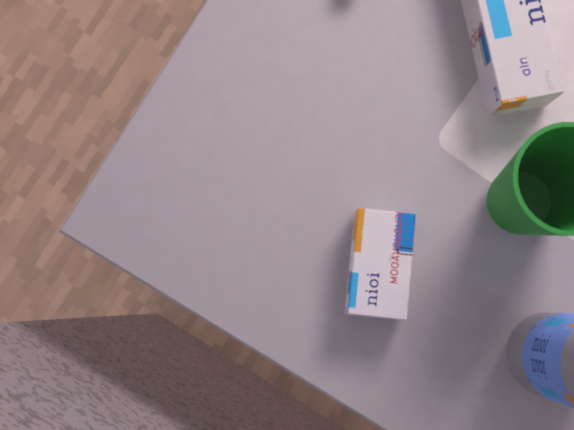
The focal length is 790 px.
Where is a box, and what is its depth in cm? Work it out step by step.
Location: (380, 263)
Edges: (375, 316), (385, 211)
Size in pixels = √((385 − 375)² + (316 − 211)²) = 105 px
Real size ≈ 7.3 cm
Depth = focal length × real size / size in pixels = 790 × 7.3 / 105 = 54.9 cm
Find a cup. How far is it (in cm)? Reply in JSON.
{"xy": [537, 185], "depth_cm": 57.8}
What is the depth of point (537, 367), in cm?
49.7
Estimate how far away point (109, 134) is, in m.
1.367
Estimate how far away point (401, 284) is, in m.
0.543
